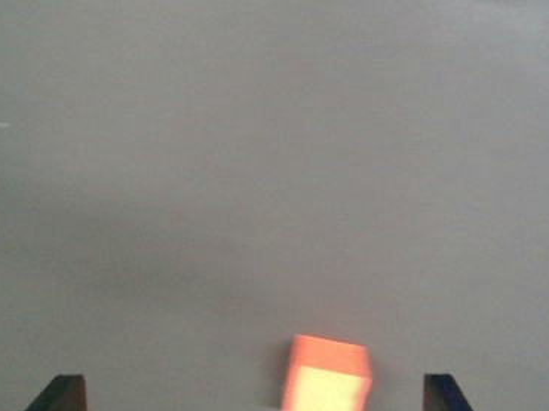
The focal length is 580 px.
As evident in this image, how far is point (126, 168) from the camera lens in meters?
0.545

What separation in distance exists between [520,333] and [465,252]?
99 millimetres

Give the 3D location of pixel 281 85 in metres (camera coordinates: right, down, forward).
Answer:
(0.006, -0.109, 0.518)

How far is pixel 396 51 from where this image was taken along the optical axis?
0.505m

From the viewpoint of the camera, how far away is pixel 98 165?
0.546 meters

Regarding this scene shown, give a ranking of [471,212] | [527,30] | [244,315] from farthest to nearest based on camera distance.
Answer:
[244,315], [471,212], [527,30]

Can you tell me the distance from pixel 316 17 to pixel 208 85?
115mm

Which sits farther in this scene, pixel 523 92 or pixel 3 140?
pixel 3 140

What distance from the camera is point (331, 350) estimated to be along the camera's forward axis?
1.805 ft

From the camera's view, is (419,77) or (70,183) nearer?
(419,77)

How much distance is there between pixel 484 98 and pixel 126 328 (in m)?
0.408

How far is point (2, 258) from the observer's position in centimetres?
57.4

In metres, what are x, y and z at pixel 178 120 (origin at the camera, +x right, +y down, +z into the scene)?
(-0.089, -0.078, 0.531)

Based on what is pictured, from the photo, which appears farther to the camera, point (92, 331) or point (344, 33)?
point (92, 331)

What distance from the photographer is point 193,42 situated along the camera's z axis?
51.4 cm

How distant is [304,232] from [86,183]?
0.701 feet

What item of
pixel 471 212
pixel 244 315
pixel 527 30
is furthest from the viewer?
pixel 244 315

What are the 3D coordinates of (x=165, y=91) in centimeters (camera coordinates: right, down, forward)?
(-10.0, -10.5, 52.6)

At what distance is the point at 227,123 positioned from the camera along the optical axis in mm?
529

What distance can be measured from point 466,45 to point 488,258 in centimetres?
19.9

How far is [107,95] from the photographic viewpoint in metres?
0.530

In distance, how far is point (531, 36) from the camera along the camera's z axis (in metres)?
0.495

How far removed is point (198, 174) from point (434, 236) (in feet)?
0.753
